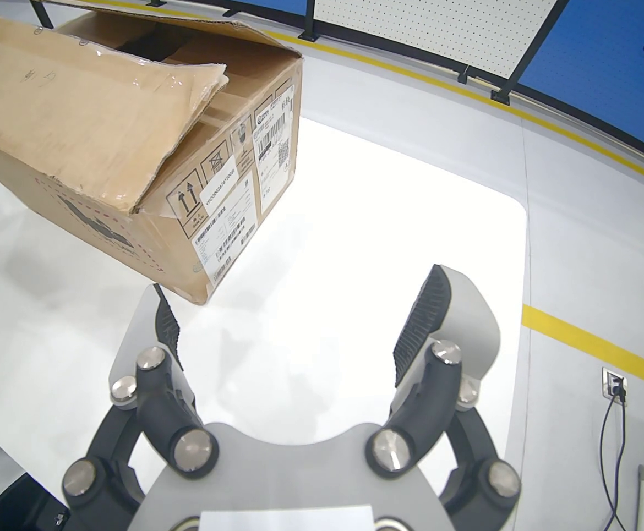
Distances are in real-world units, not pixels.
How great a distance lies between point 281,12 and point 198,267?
267.5cm

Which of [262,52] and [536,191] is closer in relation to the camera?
[262,52]

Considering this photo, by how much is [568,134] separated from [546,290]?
140.8cm

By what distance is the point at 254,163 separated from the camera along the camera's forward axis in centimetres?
27.1

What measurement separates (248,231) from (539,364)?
118.5 centimetres

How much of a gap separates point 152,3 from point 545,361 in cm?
361.9

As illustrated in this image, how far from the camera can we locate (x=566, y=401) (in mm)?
939

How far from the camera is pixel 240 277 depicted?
1.044ft

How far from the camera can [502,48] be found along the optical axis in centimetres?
169.7

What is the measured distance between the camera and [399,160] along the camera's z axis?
0.439 metres

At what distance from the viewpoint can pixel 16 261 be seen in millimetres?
294

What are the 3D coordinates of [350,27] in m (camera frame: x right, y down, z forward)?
(0.231, -1.842, 1.904)

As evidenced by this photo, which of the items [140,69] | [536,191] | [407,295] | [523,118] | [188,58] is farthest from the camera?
[523,118]

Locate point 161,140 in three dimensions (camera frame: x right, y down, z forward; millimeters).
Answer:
(-107, -83, 164)

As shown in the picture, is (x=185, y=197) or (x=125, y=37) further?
(x=125, y=37)

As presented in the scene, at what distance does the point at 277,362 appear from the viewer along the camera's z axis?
279 millimetres

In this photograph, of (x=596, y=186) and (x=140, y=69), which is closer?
(x=140, y=69)

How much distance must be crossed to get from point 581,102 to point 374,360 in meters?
2.655

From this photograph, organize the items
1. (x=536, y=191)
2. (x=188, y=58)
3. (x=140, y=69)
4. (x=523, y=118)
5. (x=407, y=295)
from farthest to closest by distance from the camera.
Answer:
1. (x=523, y=118)
2. (x=536, y=191)
3. (x=407, y=295)
4. (x=188, y=58)
5. (x=140, y=69)

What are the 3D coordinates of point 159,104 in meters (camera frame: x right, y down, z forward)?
(-0.113, -0.111, 0.169)

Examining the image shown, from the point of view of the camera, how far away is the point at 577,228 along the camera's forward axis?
132.8 cm

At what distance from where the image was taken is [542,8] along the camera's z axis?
145.2cm

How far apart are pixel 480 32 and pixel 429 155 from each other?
3.652ft
